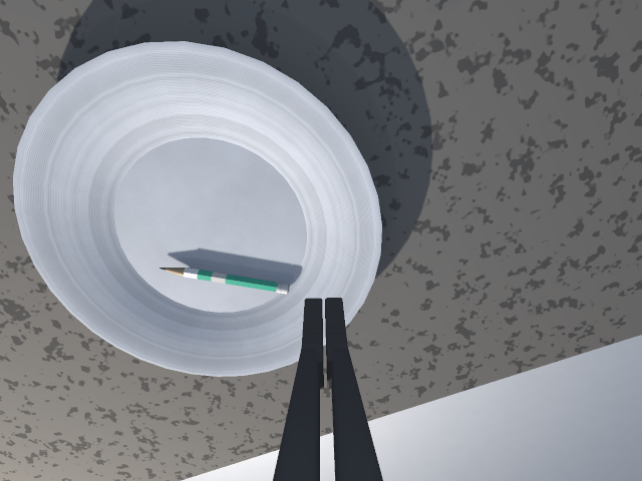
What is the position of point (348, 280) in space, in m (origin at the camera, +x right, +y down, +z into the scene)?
(0.018, 0.026, 0.221)

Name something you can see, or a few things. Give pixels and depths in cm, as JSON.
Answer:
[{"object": "plate", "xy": [197, 199], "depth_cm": 20.9}, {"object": "pencil", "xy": [230, 279], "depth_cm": 22.5}]

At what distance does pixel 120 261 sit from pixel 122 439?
198 millimetres

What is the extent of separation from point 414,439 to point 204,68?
5.611 ft

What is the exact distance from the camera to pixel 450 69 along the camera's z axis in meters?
0.184

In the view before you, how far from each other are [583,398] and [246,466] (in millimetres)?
1511

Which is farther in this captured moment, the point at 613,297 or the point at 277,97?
the point at 613,297

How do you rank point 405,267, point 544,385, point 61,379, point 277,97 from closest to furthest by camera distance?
point 277,97 < point 405,267 < point 61,379 < point 544,385

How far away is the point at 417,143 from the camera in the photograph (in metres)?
0.200

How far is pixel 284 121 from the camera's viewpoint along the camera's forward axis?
181 mm

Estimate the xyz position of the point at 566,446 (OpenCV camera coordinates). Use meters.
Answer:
(1.126, 0.946, 1.519)

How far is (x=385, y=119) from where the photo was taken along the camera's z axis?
0.637 feet

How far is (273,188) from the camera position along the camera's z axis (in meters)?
0.207

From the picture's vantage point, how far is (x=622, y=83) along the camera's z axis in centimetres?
18.8

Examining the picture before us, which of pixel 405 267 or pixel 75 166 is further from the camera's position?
pixel 405 267

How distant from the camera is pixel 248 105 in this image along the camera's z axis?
178mm

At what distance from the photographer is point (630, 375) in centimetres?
133.6

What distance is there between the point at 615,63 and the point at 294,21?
178 mm
